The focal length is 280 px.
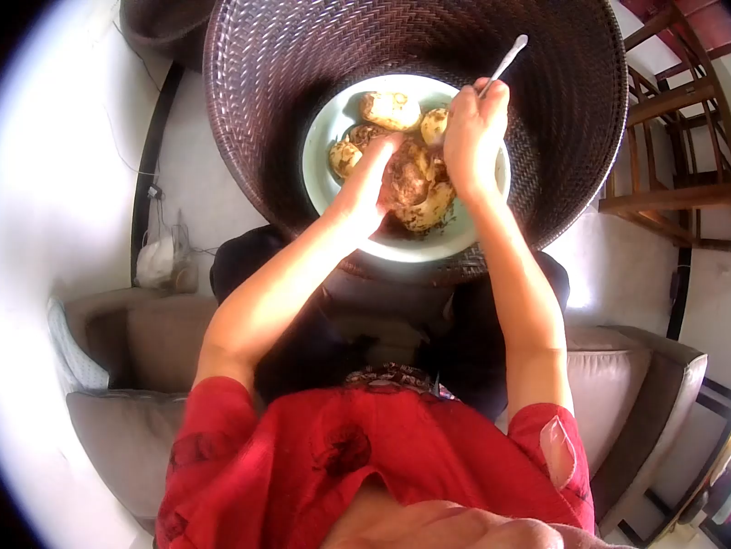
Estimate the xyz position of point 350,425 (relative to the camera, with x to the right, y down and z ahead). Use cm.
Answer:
(-1.8, 15.8, 26.6)

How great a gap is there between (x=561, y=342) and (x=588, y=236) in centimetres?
83.4

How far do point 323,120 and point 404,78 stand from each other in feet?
0.46

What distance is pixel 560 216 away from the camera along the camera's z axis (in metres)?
0.39

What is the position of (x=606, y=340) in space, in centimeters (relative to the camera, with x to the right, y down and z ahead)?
(67.3, 18.5, 55.5)

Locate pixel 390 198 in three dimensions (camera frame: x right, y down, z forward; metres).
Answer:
(0.025, -0.081, 0.292)

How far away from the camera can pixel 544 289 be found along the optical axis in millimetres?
275

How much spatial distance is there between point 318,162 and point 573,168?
42.5cm

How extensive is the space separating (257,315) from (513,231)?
29.2 cm

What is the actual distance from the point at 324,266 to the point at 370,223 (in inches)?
2.85

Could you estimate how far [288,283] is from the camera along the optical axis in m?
0.30

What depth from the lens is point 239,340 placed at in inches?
11.28

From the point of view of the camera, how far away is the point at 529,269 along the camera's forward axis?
26.9 cm

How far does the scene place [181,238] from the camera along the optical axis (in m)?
0.82

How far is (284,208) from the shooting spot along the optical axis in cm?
41.6

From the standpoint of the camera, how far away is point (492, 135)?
0.752 ft

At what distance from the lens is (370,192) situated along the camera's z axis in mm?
288
